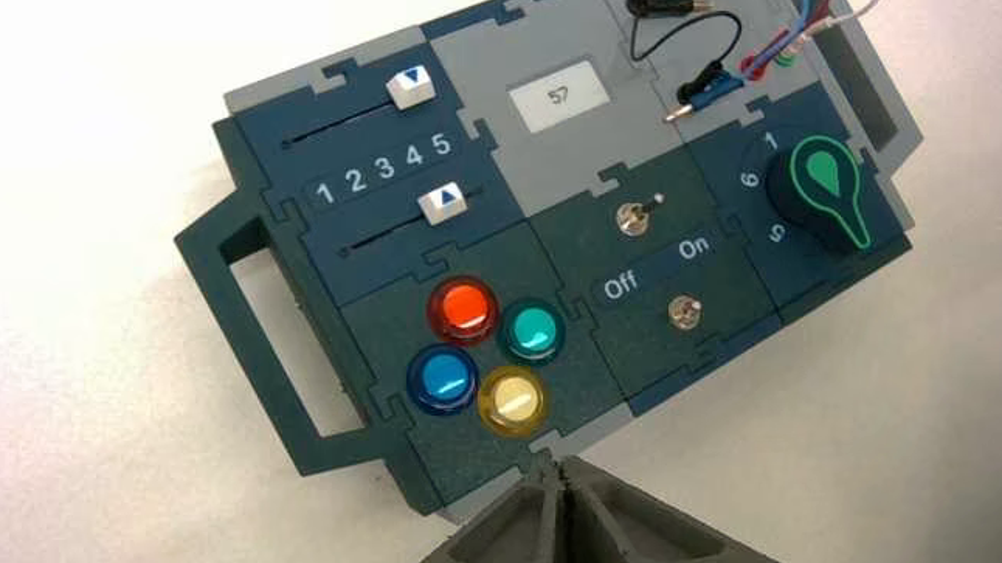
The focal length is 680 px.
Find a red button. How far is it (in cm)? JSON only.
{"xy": [461, 309], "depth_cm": 30.5}
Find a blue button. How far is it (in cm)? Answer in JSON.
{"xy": [445, 380], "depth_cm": 29.8}
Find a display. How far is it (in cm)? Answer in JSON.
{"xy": [559, 95], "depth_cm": 34.2}
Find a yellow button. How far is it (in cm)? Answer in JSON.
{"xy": [512, 399], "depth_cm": 30.4}
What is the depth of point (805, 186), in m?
0.344
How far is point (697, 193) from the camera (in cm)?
35.3
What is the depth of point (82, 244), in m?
0.360
